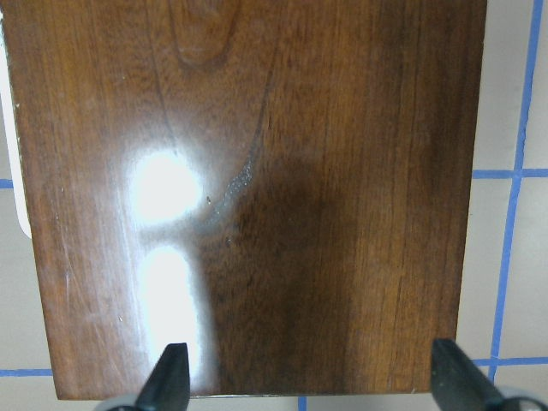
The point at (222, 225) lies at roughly 235 mm from the camera.
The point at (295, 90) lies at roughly 219 mm from the camera.
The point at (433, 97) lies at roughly 221 mm from the camera.
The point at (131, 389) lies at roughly 258 mm from the camera.
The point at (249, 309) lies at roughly 247 mm from the camera.
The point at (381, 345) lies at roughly 254 mm from the camera.
